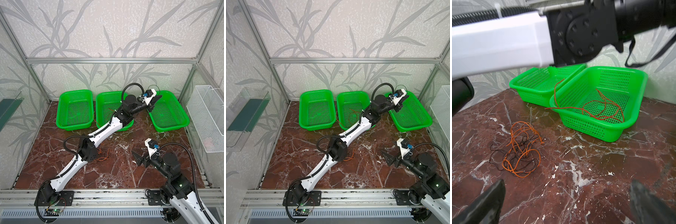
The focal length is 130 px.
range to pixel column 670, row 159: 12.6 inches
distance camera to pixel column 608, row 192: 11.0 inches
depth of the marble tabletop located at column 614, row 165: 12.8 inches
